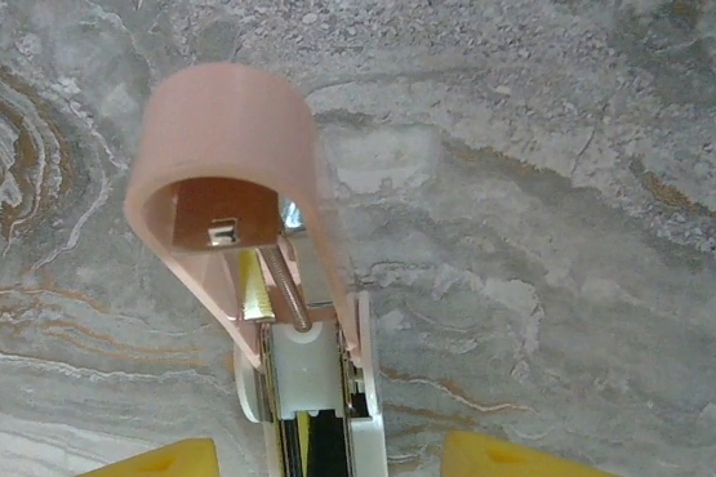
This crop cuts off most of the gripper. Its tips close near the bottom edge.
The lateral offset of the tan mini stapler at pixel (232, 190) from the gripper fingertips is 0.5 in to the left.
